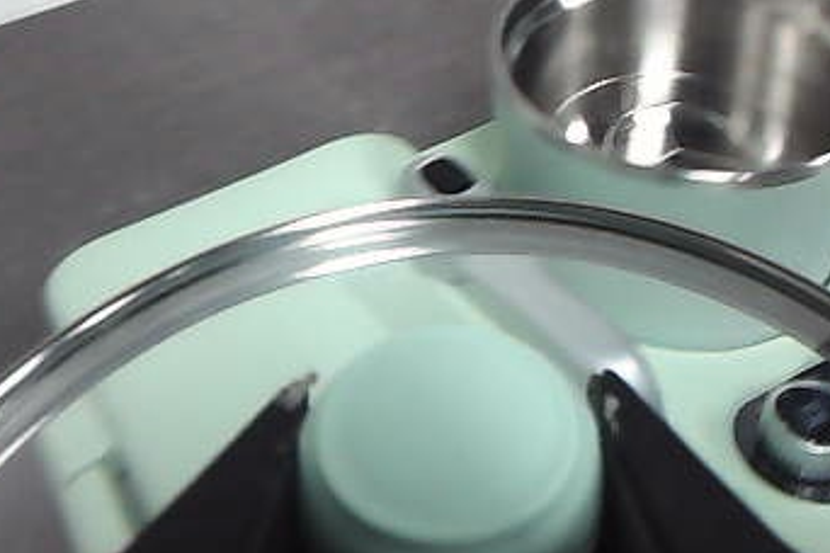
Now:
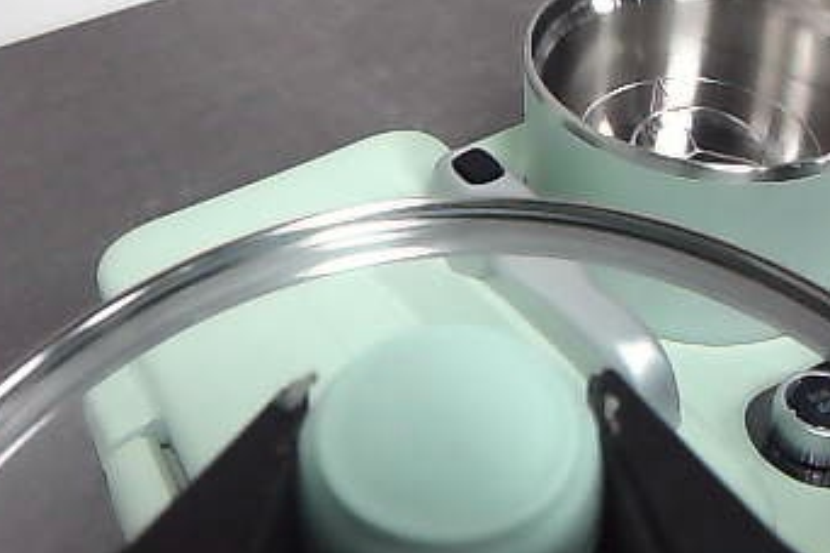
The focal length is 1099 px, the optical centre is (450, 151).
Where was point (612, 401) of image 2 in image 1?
on the gripper
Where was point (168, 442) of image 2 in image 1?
[125, 472]
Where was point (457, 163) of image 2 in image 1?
[425, 172]
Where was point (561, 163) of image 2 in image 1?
[535, 168]
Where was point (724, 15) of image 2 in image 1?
[700, 8]
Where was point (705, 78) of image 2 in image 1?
[681, 73]
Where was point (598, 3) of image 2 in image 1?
out of view
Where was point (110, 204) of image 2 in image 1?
[63, 211]
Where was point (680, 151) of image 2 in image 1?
[657, 151]
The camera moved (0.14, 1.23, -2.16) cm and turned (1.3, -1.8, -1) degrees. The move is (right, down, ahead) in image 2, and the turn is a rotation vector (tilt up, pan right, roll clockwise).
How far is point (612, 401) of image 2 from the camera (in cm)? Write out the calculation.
Same point in image 1: it moves with the camera, so can't triangulate
Depth by eye ≈ 11.2 cm
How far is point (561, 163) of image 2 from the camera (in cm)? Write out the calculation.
Same point in image 1: (535, 168)
Lens distortion: small
Corrected for the turn = (535, 168) rotated by (-1.3, 1.8, 1) degrees = (569, 195)
Shift in y = 195 − 163 = 32 px
Pixels from centre = 195 − 151 = 44 px
Depth = (focal length × move down − pixels from centre × move ahead) ÷ shift = (1099 × 1.23 − 44 × (-2.16)) ÷ 32 = (1351.77 − (-95.04)) ÷ 32 = 1446.81 ÷ 32 = 45.2 cm
